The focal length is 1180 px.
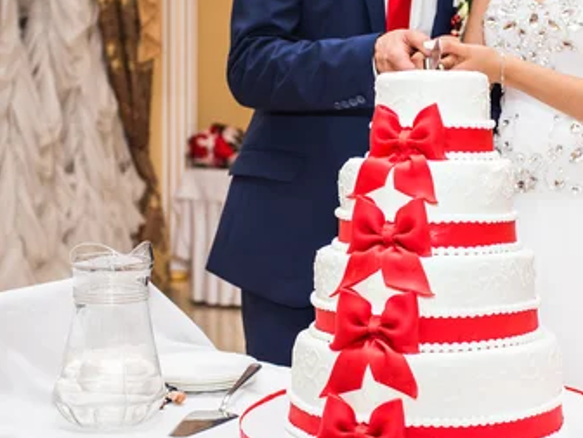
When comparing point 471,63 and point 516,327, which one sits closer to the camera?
point 516,327

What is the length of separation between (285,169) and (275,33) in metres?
0.30

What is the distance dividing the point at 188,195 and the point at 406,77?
7.43 m

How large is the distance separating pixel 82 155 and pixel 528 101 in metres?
5.96

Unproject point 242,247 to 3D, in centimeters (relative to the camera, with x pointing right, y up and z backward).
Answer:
(-11, -6, -266)

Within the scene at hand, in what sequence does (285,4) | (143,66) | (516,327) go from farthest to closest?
(143,66), (285,4), (516,327)

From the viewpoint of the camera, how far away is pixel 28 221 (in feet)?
24.5

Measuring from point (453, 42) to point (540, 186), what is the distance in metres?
0.48

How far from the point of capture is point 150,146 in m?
9.28

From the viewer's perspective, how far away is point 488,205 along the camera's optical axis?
1616 mm

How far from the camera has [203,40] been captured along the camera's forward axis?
10.5 metres

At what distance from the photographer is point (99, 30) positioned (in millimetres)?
8365

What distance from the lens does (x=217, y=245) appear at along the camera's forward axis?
2.73 m

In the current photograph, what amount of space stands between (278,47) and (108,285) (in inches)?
36.5

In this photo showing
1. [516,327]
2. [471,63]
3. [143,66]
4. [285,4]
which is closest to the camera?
[516,327]

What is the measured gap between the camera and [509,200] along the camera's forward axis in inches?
65.8

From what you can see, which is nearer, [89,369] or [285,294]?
[89,369]

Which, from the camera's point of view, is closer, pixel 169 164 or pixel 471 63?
pixel 471 63

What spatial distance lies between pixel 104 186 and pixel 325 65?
20.2 feet

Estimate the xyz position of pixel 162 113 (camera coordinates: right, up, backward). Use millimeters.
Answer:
(-1009, 821, -9336)

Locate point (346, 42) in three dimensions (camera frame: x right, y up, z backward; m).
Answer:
(0.10, 0.34, -2.27)

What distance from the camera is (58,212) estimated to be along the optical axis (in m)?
7.82

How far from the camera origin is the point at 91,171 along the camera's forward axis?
8.14 m
